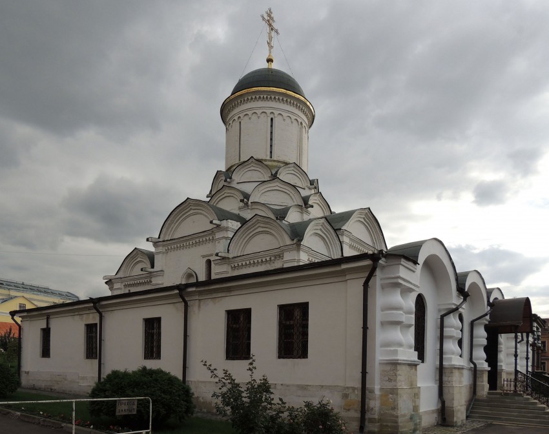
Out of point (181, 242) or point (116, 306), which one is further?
point (181, 242)

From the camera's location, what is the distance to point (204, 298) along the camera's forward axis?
13016mm

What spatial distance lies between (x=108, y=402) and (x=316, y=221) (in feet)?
31.7

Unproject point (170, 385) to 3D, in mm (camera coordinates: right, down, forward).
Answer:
(-2018, 3268, 9992)

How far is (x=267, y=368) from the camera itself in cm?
1129

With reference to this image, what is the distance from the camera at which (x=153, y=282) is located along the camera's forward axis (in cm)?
2053

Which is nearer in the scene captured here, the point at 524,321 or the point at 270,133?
the point at 524,321

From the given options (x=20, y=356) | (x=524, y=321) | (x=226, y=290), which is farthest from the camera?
(x=20, y=356)

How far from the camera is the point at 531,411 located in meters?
12.9

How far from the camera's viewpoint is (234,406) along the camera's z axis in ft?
25.9

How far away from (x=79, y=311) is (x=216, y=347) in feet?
21.7

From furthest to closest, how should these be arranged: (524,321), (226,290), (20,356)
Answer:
(20,356) → (524,321) → (226,290)

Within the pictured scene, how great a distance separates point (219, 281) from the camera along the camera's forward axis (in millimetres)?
12422

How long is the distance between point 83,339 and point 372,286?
1071 centimetres

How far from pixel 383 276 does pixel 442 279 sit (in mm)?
3111

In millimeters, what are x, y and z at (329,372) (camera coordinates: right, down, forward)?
(1090, 3079, 10195)

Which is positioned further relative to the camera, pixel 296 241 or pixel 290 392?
pixel 296 241

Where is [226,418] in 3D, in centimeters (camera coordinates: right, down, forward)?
(-105, 441, 1131)

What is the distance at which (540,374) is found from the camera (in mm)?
25250

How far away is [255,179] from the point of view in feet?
72.4

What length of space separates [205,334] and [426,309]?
5356 mm

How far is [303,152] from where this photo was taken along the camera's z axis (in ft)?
77.7

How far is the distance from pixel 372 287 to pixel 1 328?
43.5m
